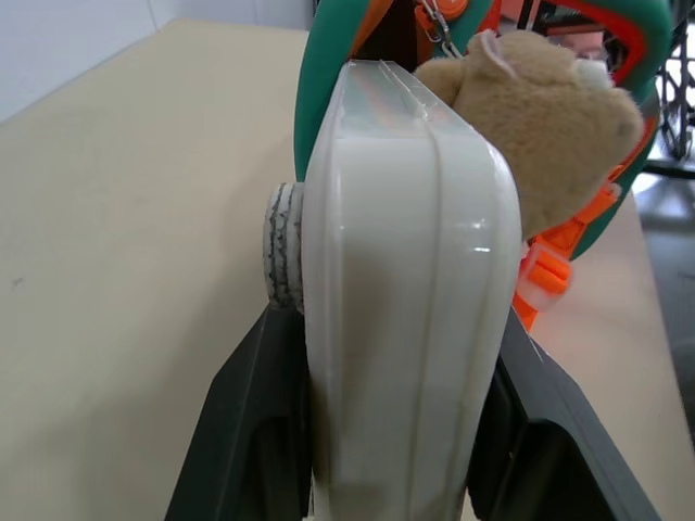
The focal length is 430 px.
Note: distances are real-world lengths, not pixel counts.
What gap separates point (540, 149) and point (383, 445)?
94 mm

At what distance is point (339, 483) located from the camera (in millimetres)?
64

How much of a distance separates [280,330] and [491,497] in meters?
0.04

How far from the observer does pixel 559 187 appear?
4.76 inches

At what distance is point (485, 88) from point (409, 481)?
102mm

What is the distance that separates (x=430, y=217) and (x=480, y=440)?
3.4cm

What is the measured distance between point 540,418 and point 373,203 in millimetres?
35

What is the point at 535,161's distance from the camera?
118mm

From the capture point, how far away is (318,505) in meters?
0.07

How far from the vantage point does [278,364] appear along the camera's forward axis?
0.06 metres

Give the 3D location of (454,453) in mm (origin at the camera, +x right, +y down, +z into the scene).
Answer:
(15, 27, 61)

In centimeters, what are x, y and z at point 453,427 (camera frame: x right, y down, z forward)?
(1.5, 2.3, 6.0)

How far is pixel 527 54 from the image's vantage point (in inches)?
4.61

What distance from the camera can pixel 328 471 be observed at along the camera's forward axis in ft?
0.21

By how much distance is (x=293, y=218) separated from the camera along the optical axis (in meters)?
0.06

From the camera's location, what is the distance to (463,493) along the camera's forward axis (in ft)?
0.21

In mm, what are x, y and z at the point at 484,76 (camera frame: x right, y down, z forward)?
(38, -52, 118)
